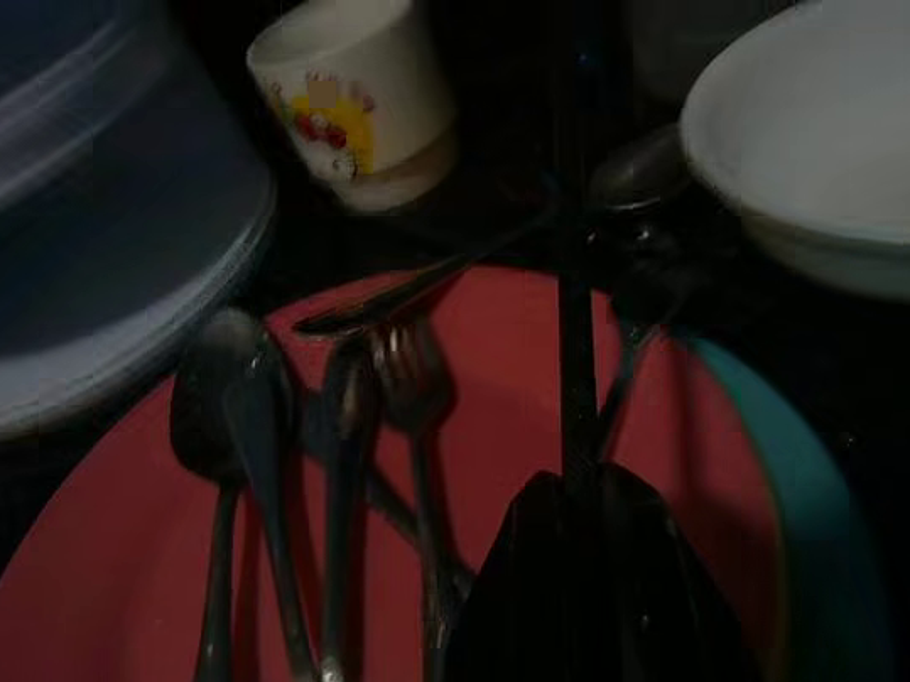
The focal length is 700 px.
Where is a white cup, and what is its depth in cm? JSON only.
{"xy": [346, 71], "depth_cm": 29.6}
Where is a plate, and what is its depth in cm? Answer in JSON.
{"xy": [95, 611], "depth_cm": 18.6}
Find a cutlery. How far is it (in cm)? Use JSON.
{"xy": [417, 387], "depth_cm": 21.5}
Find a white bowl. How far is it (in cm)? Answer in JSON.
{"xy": [880, 135], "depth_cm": 25.2}
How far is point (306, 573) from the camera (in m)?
0.179
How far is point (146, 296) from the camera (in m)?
0.311
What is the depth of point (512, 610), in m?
0.076
